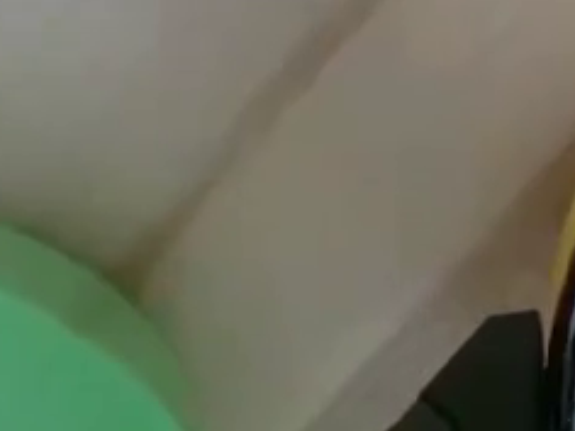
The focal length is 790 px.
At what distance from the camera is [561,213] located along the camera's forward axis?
5.91 inches

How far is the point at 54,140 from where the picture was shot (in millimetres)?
141

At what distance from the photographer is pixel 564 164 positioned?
148mm

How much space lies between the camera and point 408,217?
149 mm

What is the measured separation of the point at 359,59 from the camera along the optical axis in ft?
0.459

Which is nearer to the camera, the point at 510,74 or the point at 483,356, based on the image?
the point at 483,356

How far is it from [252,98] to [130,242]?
0.033 m

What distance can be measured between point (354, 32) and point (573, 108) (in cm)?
4.5

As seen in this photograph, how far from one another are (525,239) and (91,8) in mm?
88

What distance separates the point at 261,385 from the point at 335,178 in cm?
4.2

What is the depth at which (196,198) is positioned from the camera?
14.5 centimetres

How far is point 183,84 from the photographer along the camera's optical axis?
14.0 cm

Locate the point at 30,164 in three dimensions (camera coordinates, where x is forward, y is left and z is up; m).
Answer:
(0.142, 0.041, 0.009)

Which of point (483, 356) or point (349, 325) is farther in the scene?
point (349, 325)

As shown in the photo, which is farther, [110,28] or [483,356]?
[110,28]

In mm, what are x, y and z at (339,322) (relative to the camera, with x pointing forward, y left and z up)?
(154, -11, -20)

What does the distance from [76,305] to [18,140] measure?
0.029 metres

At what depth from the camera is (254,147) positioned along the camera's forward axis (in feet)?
0.470

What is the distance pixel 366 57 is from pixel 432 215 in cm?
3.2

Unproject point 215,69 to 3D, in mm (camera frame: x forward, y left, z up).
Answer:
(139, 11, 25)

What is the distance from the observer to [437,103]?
0.143 metres
